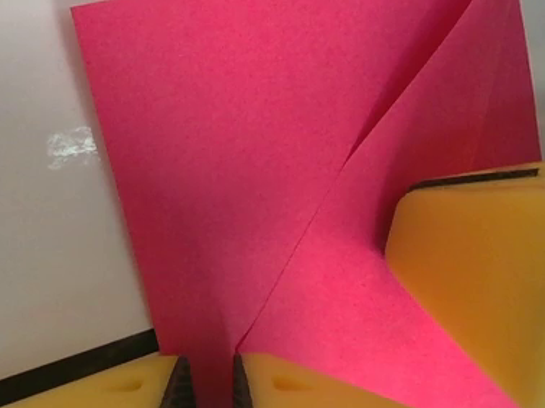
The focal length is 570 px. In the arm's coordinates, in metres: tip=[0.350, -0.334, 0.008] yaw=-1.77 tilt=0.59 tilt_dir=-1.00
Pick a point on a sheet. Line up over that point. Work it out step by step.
Sheet: at (231, 110)
Going straight down, the gripper lands at: (207, 378)
Gap right in the image ~ 0.003 m
Gap up in the image ~ 0.044 m
Image right, in the arm's axes = (cos(yaw), sin(yaw)) = (cos(-1.77), sin(-1.77)) = (-0.198, -0.980)
Image up, in the arm's axes = (-sin(yaw), cos(yaw)) = (0.980, -0.198)
Move = gap right * image right + gap up * image up = 0.003 * (-0.198, -0.980) + 0.044 * (0.980, -0.198) = (0.043, -0.012) m
Target = tip + move = (0.350, -0.334) + (0.043, -0.012) = (0.393, -0.346) m
Length of the move = sqrt(0.043**2 + (-0.012)**2) = 0.045 m
Lined up already (within 0.02 m)? 0.045 >= 0.02, so no
